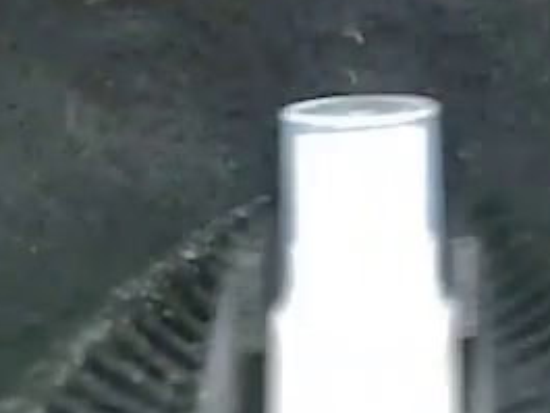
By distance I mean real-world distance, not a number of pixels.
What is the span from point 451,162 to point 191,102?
3.4 cm

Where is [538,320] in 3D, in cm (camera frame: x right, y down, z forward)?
(2.9, 1.2, 10.2)

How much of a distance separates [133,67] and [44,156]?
0.016 metres

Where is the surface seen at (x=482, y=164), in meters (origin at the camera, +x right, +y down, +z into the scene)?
(0.026, -0.005, 0.117)

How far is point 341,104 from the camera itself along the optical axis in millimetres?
114

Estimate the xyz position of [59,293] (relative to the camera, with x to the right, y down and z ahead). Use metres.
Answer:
(-0.028, 0.011, 0.127)

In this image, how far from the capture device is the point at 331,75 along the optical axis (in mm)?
116

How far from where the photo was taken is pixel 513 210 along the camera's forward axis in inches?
4.66

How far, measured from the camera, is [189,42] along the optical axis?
116 millimetres

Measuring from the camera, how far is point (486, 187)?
11.8 cm

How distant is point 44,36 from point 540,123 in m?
0.063

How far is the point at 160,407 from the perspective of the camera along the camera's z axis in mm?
98

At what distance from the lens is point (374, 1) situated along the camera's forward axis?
0.113 meters

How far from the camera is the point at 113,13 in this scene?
116mm

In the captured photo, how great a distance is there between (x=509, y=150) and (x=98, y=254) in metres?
0.054

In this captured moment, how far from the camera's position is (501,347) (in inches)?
3.96
